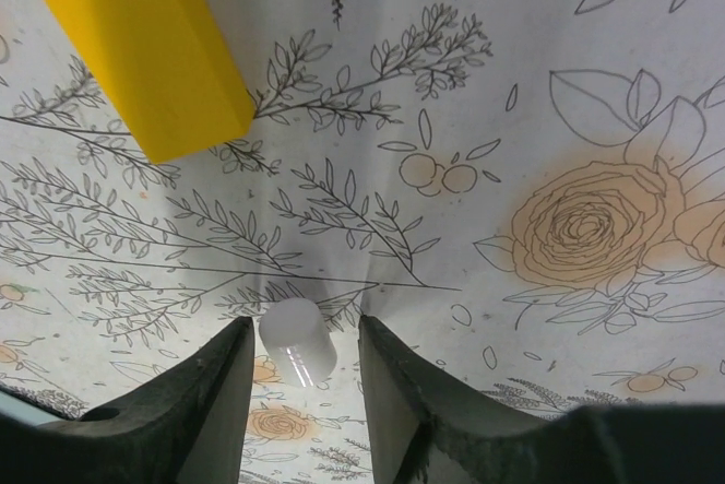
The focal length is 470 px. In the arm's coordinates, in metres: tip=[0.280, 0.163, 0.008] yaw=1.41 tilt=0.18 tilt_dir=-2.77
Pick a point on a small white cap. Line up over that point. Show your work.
Small white cap: at (292, 327)
Spot straight below the gripper: (305, 325)
Offset right in the image ~ -0.003 m
Offset up in the image ~ 0.006 m
Image right, in the arm's axes = (cos(yaw), sin(yaw)) = (cos(1.41), sin(1.41)) = (0.160, 0.987)
Image up, in the arm's axes = (-sin(yaw), cos(yaw)) = (-0.987, 0.160)
Move = offset right * image right + offset up * image up = -0.003 * (0.160, 0.987) + 0.006 * (-0.987, 0.160) = (-0.006, -0.002) m
New position = tip + move = (0.280, 0.163) + (-0.006, -0.002) = (0.274, 0.161) m
Length of the move = sqrt((-0.006)**2 + (-0.002)**2) = 0.006 m
Already lined up (within 0.02 m)? 0.006 < 0.02, so yes
